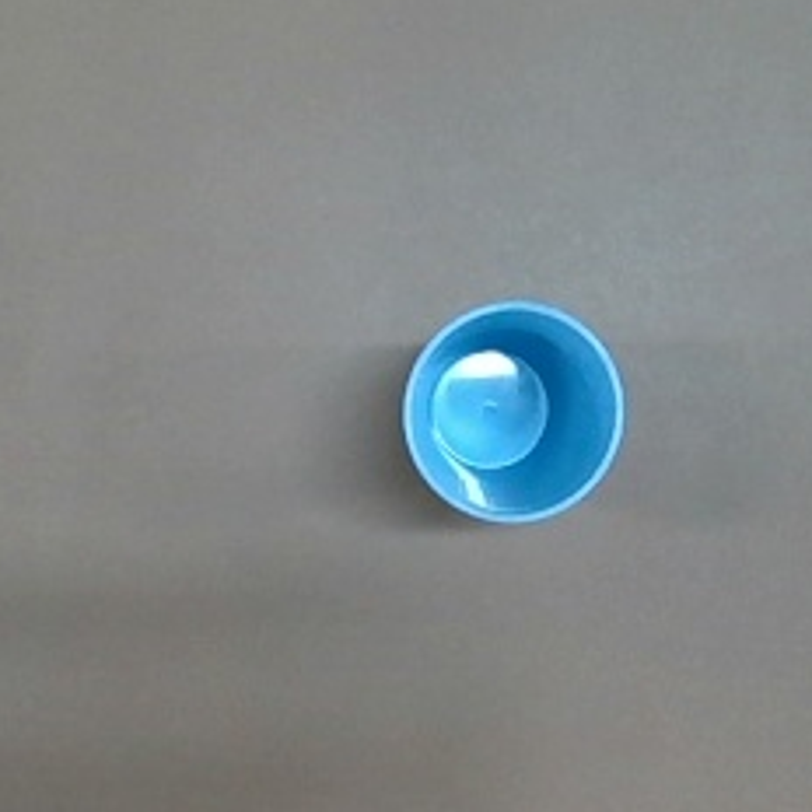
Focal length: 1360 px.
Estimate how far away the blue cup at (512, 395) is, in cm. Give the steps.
Physical size ≈ 8.9 cm
Edge pixels: (512, 302), (512, 523)
Size in the image = 523 − 302 = 221 px
Depth = focal length × physical size ÷ size in the image = 1360 × 8.9 ÷ 221 = 54.8 cm
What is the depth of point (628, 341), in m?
0.613
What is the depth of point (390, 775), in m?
0.644
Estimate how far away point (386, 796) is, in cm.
64.6
